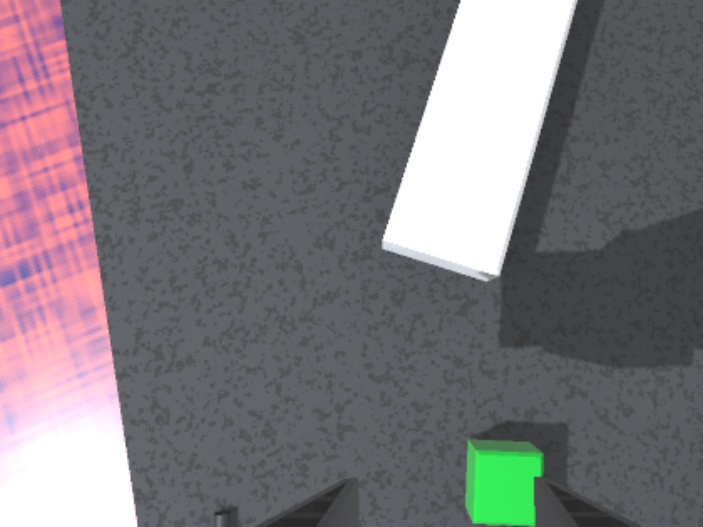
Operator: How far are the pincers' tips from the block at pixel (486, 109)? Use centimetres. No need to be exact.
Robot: 12 centimetres
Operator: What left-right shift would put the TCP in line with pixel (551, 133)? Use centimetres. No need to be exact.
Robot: 4 centimetres to the right
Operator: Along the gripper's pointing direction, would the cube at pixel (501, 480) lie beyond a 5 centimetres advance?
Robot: Yes
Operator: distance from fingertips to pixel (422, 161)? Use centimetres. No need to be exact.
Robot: 10 centimetres
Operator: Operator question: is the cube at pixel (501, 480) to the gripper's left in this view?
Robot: No
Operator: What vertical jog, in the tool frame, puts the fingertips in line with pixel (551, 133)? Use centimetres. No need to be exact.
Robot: 8 centimetres up
